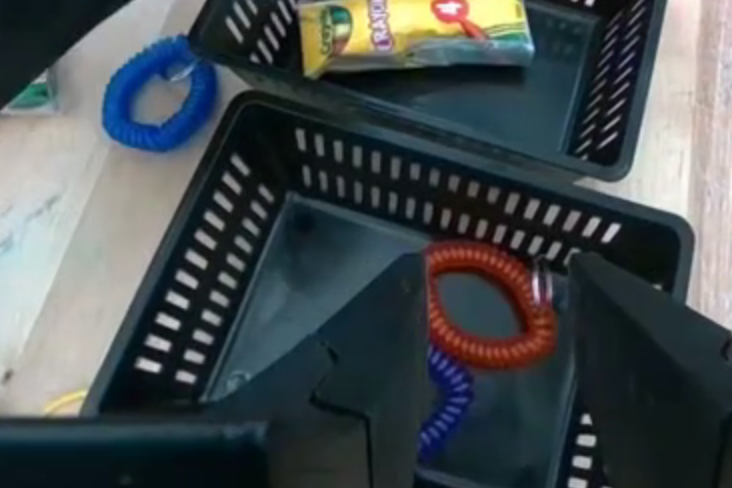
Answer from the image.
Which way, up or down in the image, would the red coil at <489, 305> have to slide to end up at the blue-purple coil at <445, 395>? down
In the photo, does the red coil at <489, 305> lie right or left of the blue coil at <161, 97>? right
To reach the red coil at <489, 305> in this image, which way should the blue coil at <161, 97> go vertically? down
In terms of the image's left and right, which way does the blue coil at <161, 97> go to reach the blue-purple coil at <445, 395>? right
